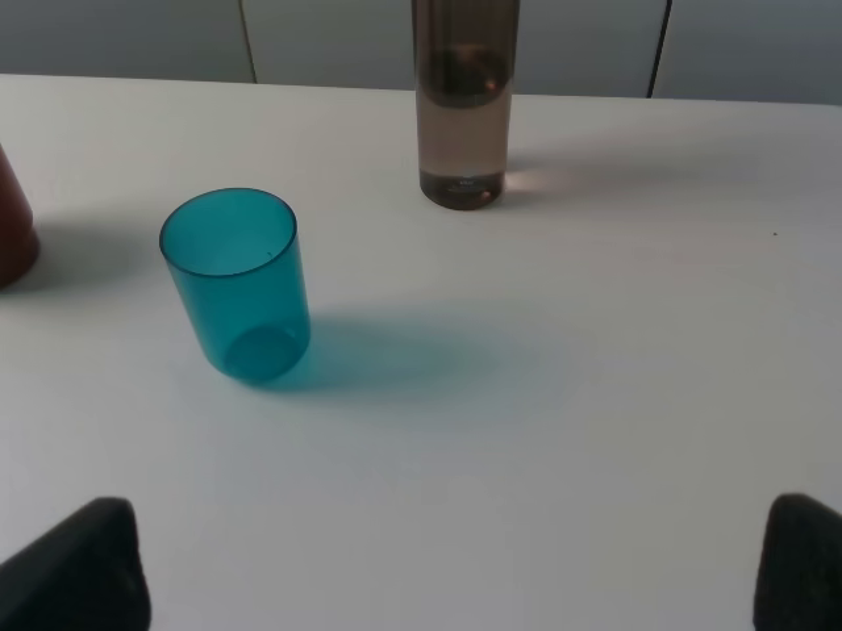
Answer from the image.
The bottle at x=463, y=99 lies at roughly 51 cm from the camera.
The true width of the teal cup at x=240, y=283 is 6 cm.
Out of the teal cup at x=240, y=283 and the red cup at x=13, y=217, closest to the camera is the teal cup.
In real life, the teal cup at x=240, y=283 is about 11 cm long.
